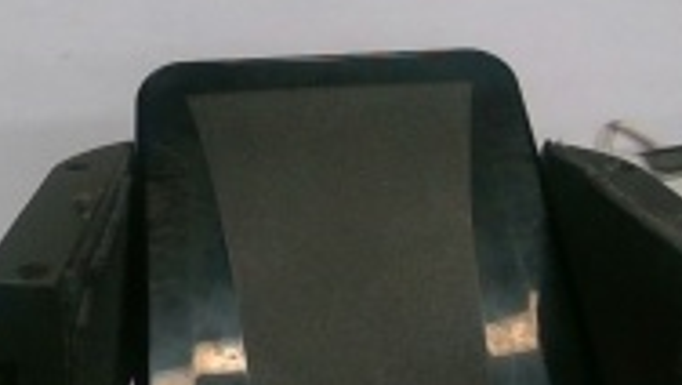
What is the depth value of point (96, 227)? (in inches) 3.1in
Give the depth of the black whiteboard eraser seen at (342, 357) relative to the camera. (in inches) 3.1in
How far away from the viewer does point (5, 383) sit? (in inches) 2.6in
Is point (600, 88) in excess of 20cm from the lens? yes
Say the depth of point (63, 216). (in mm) 78mm
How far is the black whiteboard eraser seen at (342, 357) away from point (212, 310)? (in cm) 1.4cm
